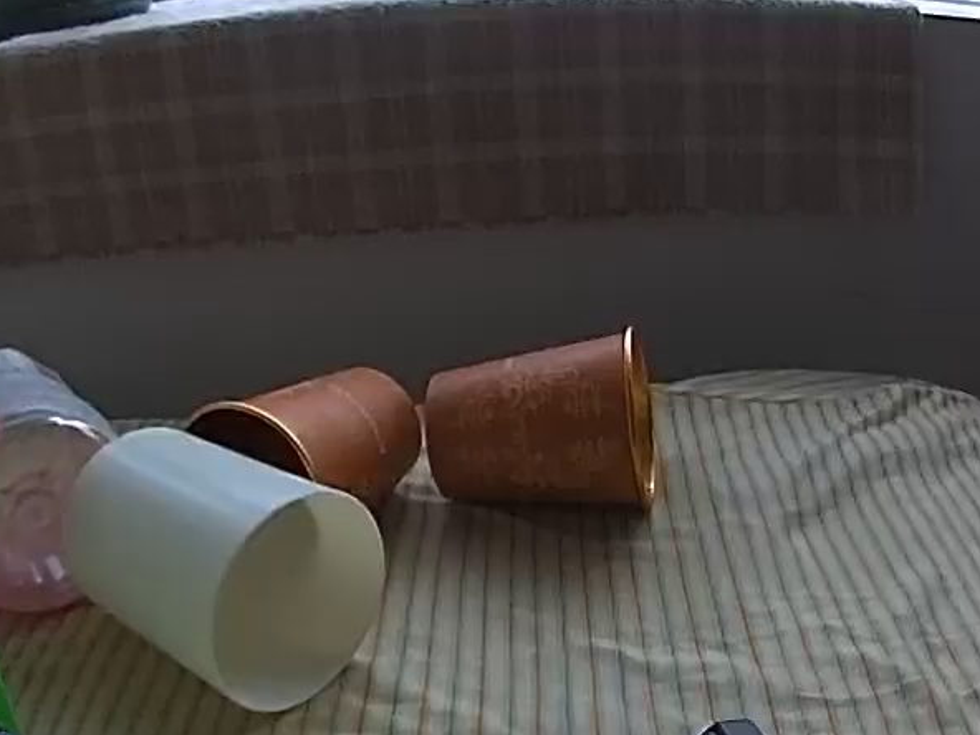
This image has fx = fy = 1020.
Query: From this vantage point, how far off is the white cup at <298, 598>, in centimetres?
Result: 33.0
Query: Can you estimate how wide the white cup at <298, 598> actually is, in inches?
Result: 2.6
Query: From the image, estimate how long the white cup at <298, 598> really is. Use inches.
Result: 4.3
